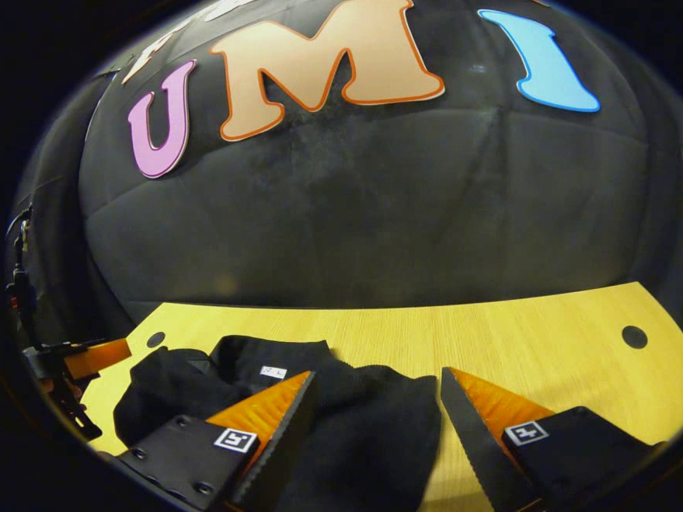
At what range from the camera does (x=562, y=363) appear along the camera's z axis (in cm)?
17.5

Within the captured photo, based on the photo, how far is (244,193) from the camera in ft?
1.322

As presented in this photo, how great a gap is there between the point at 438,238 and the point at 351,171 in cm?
16.8

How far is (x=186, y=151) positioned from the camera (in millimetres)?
390

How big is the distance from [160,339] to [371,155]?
1.751 feet

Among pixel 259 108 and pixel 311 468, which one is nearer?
pixel 311 468

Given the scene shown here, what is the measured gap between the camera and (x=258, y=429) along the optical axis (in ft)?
0.253

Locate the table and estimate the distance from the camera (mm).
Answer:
(541, 333), 229 mm

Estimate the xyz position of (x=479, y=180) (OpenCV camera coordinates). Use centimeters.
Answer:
(18.9, -12.8, 31.1)

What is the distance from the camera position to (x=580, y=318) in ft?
0.731

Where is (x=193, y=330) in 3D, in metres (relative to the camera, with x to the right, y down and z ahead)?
(-0.287, 0.146, 0.407)

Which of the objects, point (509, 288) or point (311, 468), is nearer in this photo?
point (311, 468)

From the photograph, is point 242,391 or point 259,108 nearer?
point 242,391

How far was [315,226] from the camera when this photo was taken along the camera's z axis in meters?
0.400

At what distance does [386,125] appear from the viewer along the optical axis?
313 millimetres

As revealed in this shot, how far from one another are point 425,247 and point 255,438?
357 mm

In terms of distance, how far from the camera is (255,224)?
42.3cm

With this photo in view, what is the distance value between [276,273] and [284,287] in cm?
3.5
